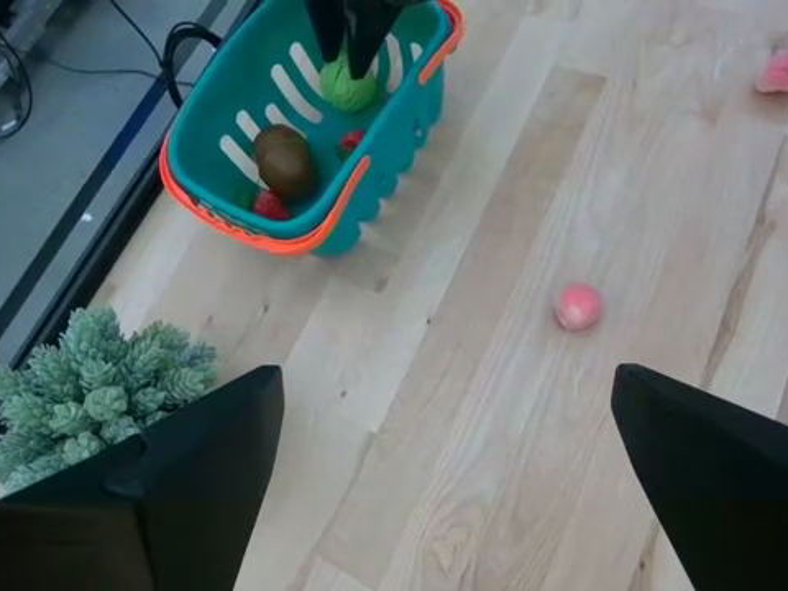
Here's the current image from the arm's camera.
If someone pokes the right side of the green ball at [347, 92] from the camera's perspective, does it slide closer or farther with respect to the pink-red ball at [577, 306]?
Farther.

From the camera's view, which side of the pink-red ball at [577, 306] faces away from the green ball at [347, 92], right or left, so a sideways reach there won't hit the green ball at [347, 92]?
Right.

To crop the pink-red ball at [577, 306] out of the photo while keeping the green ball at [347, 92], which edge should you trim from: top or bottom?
Bottom.

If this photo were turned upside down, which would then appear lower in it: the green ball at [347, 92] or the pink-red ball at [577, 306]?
The green ball.

